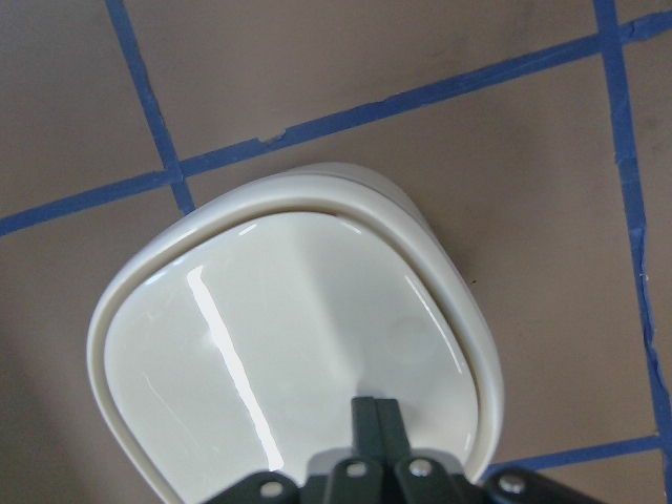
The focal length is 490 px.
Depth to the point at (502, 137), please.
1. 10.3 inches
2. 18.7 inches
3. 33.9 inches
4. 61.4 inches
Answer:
1. 10.3 inches
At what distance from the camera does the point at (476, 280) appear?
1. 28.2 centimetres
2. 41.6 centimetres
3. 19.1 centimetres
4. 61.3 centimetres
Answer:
1. 28.2 centimetres
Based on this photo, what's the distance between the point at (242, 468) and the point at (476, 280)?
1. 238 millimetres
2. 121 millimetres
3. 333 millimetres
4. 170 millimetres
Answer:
4. 170 millimetres
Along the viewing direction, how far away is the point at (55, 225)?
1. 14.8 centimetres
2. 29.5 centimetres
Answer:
2. 29.5 centimetres
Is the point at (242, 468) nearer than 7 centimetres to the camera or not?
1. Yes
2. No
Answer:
2. No
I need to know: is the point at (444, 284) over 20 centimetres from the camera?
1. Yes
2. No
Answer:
2. No
